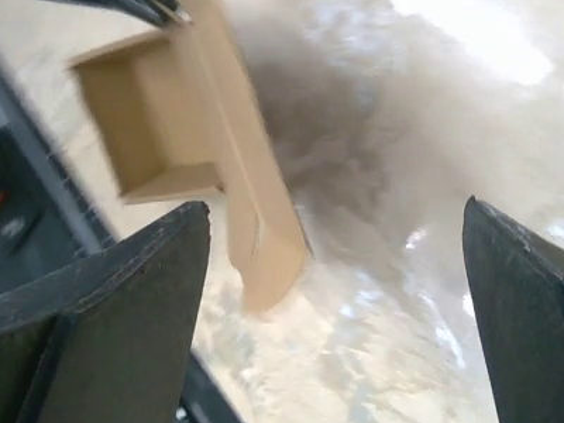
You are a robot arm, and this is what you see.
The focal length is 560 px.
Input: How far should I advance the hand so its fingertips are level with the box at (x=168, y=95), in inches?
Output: ~8.7 inches
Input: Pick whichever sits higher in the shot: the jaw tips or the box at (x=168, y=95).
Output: the box at (x=168, y=95)
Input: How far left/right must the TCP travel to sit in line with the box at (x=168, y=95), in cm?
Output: 13.1 centimetres left
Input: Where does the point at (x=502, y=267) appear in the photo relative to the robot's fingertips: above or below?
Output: below
